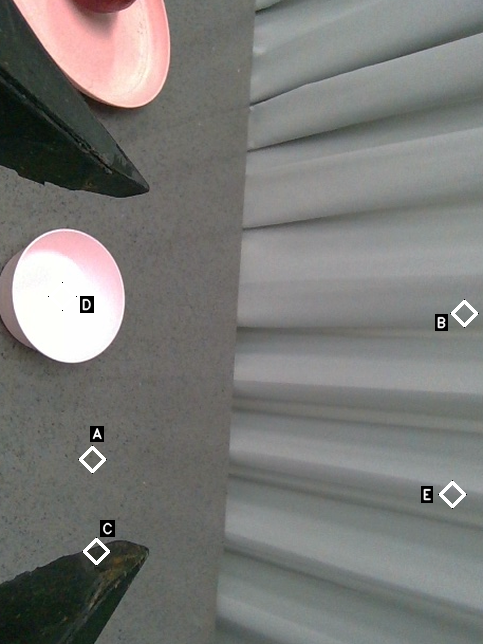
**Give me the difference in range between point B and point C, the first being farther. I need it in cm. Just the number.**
46.6

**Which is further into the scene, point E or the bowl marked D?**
point E

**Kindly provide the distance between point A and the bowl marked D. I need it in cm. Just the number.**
17.9

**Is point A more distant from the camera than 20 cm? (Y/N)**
Y

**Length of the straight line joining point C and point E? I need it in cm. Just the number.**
58.3

